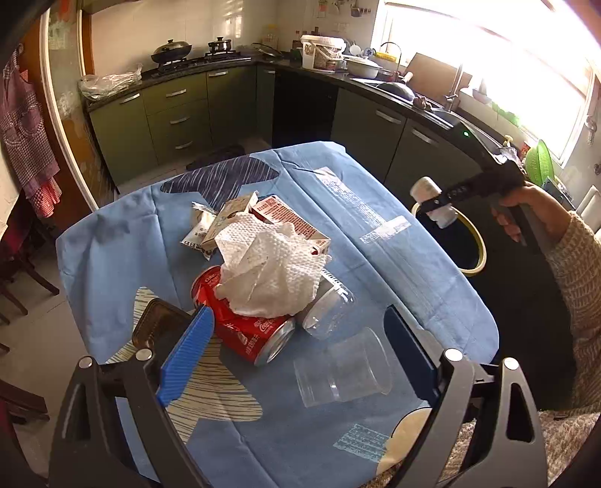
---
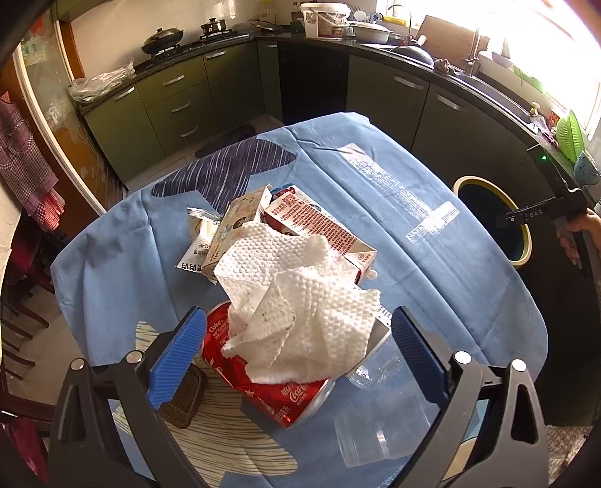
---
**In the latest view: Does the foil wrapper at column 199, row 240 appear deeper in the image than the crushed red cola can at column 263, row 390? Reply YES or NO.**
YES

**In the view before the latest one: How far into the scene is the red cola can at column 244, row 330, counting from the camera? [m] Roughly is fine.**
0.20

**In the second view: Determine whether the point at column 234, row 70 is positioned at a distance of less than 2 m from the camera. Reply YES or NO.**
YES

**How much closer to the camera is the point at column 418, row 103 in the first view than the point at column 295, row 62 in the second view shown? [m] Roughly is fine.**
0.33

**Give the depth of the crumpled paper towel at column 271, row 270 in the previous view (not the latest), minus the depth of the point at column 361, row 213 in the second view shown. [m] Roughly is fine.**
-0.08

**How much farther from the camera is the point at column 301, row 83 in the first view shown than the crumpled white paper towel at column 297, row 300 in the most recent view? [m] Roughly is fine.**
0.97

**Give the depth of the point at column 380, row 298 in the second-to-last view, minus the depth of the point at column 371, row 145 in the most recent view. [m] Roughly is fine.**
-0.06

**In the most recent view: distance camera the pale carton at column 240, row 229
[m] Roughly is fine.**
0.20

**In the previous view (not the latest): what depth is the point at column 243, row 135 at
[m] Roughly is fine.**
1.80

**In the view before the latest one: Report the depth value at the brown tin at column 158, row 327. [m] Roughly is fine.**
0.24

